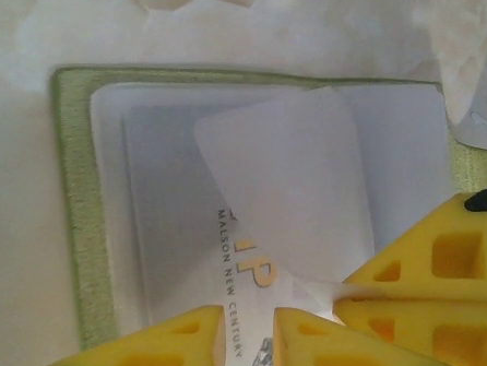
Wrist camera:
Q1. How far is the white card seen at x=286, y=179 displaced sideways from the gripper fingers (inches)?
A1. Something like 0.4 inches right.

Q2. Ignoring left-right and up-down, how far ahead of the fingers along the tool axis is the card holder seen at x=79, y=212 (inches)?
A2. Something like 0.6 inches.

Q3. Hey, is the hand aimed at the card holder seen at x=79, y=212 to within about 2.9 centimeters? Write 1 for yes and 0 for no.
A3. 0

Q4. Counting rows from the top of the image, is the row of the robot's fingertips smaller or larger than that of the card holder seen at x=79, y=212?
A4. The row number is larger for the robot's fingertips.

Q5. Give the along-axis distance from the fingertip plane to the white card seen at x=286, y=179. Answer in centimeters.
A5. 5.0 centimeters ahead.

